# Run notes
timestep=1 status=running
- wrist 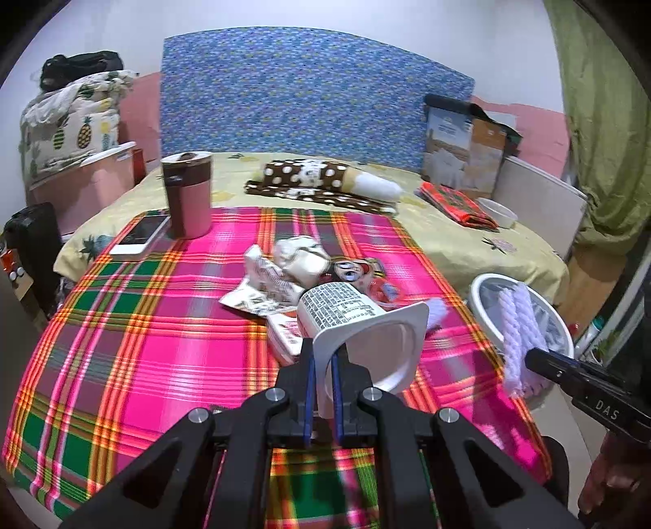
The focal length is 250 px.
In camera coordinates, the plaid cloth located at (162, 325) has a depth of 23 cm.
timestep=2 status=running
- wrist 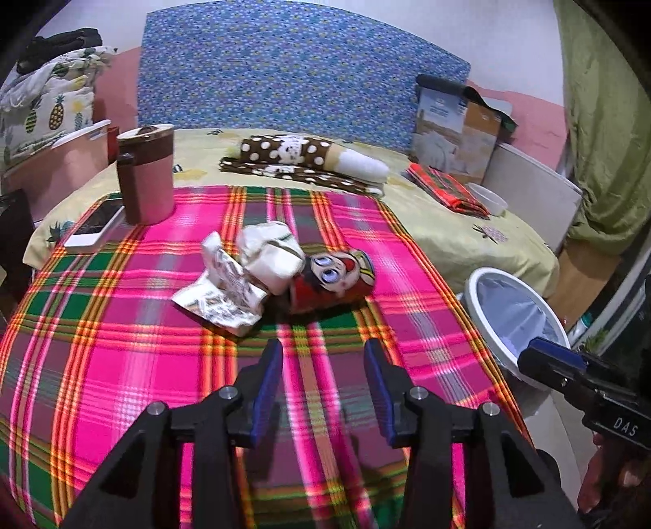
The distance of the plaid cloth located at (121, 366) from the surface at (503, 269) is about 93 cm.
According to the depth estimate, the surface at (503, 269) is 68 cm from the camera.
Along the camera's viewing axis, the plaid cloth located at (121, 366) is 15 cm out.
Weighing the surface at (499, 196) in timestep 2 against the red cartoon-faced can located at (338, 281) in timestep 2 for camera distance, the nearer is the red cartoon-faced can located at (338, 281) in timestep 2.
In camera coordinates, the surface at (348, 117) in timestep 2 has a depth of 118 cm.
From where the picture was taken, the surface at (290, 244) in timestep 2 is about 21 cm away.
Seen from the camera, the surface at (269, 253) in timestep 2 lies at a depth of 19 cm.
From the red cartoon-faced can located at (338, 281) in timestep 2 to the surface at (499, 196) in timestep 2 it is 139 cm.
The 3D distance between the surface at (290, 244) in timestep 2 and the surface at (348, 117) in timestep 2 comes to 133 cm.
